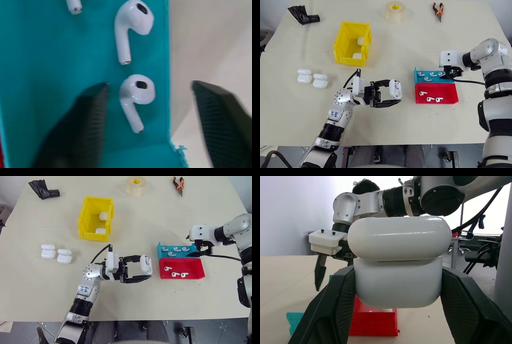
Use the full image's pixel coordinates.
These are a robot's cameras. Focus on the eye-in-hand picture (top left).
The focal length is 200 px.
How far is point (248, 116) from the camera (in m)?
0.069
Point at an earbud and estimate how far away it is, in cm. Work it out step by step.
Position in the image: (135, 94)
Opposite edges: (127, 119), (143, 75)
Span in the image = sqrt((143 - 127)^2 + (119 - 75)^2) = 47 px
Real span: about 2.9 cm
Distance = focal length * real span / span in the image = 200 * 2.9 / 47 = 12.3 cm
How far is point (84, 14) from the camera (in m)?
0.110
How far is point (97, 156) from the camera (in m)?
0.079
